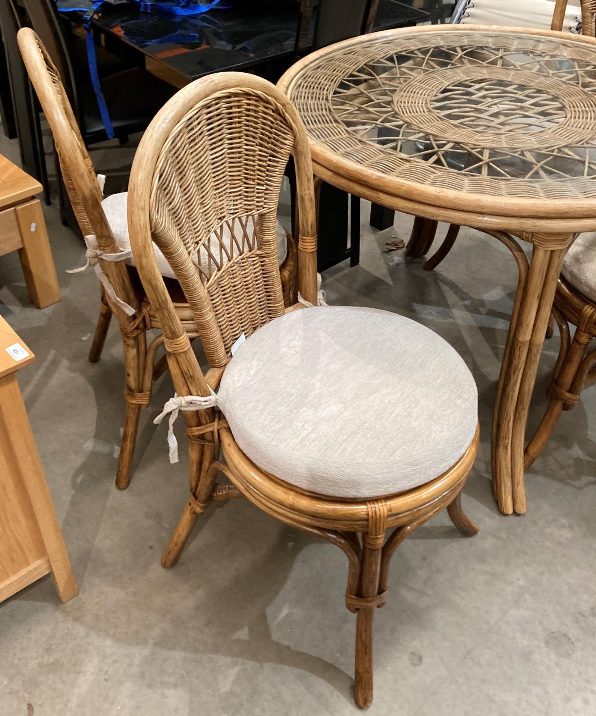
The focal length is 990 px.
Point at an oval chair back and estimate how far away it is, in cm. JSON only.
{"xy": [220, 207], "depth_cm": 160.3}
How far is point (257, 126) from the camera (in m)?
1.582
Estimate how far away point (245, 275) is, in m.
1.693
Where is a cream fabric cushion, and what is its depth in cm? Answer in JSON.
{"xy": [350, 401], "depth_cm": 155.3}
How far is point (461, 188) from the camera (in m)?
1.640
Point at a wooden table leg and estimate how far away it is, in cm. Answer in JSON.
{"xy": [522, 367], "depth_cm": 188.7}
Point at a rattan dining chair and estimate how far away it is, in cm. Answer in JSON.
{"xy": [291, 364], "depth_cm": 161.1}
